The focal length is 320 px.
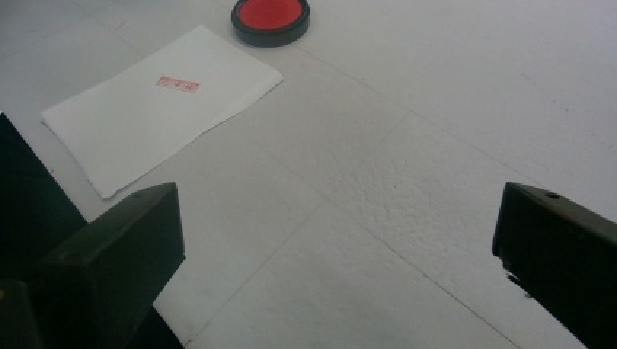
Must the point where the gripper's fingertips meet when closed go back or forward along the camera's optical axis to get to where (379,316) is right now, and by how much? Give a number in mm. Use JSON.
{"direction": "forward", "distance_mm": 46}

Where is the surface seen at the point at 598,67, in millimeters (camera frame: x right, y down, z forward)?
(221, -82, 238)

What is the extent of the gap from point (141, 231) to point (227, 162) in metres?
0.14

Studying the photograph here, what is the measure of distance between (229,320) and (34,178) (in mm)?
172

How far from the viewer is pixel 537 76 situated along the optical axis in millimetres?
236

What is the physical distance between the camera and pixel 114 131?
8.96 inches

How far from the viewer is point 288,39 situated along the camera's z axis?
26.4 centimetres

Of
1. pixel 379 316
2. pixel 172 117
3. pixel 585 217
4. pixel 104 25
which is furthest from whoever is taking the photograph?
pixel 104 25

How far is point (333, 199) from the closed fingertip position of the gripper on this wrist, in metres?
0.08

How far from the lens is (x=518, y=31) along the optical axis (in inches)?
10.39

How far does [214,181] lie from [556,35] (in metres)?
0.30

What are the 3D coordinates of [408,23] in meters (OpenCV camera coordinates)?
(0.088, -0.132, 0.275)

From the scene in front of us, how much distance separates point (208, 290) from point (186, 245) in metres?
0.03

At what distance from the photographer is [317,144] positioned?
0.21 meters

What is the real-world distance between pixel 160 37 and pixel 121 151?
0.12 meters

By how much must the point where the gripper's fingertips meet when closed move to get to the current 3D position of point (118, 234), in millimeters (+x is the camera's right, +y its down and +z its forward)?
(-46, 3, -51)

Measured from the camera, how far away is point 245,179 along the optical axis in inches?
7.96

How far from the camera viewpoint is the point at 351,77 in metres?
0.24

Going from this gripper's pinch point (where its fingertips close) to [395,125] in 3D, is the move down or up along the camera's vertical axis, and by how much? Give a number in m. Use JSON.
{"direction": "up", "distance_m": 0.042}

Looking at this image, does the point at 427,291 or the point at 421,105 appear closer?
the point at 427,291

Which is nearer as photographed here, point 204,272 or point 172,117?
point 204,272

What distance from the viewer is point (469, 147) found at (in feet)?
0.68

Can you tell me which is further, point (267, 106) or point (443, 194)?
point (267, 106)

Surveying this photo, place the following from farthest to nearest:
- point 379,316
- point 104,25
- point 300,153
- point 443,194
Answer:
point 104,25, point 300,153, point 443,194, point 379,316

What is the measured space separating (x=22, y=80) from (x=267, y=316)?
28.0cm

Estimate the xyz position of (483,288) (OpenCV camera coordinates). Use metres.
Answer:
(0.091, 0.059, 0.162)

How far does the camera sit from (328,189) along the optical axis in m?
0.20
